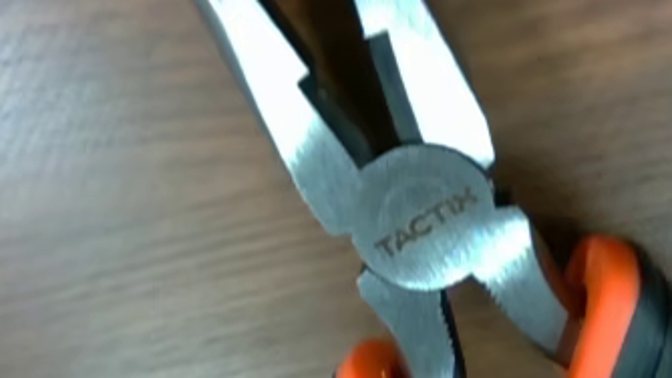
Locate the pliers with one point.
(x=427, y=228)
